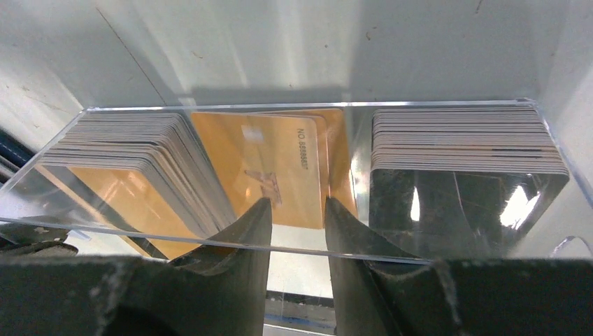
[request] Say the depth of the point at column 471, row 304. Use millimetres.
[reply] 31mm.
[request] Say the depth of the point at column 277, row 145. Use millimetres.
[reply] 130mm.
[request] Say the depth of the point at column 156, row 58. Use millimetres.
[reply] 115mm.
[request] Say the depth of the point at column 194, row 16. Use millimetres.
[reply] 99mm.
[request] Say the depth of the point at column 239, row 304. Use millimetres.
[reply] 68mm.
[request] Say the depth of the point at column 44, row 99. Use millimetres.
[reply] 145mm.
